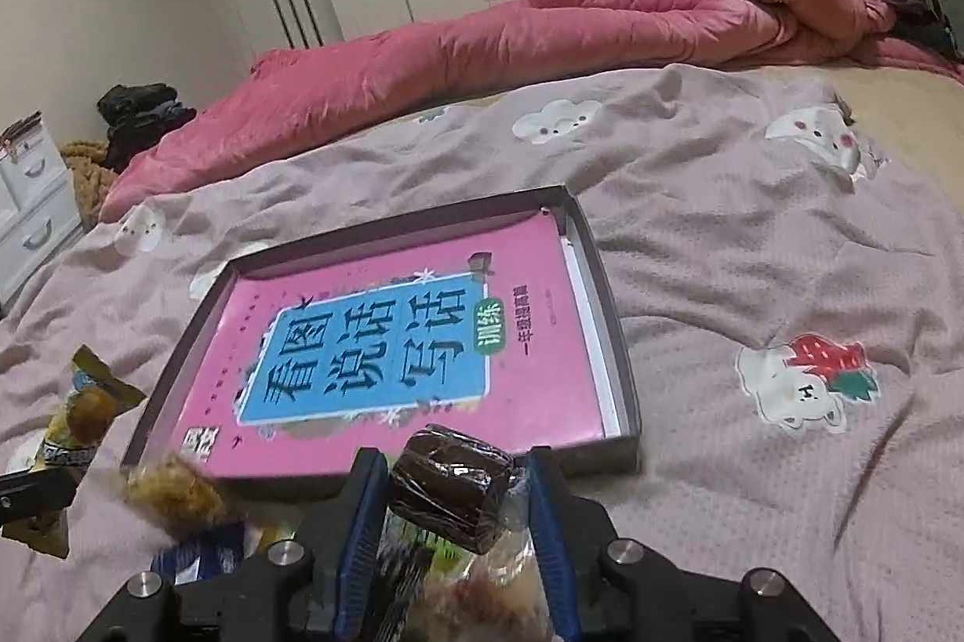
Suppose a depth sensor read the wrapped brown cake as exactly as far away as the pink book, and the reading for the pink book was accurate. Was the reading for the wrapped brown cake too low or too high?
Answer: too high
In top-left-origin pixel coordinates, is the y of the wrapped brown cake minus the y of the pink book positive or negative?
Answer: positive
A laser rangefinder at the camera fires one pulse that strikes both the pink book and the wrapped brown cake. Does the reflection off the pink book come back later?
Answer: yes
